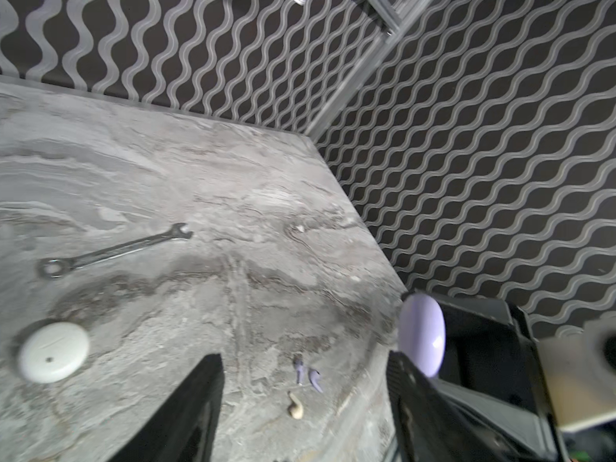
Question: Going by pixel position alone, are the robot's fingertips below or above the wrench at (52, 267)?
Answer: below

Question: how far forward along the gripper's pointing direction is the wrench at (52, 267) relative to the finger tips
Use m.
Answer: 0.178 m

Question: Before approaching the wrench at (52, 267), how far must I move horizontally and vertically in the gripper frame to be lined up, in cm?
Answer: left: 27.8 cm / down: 8.7 cm

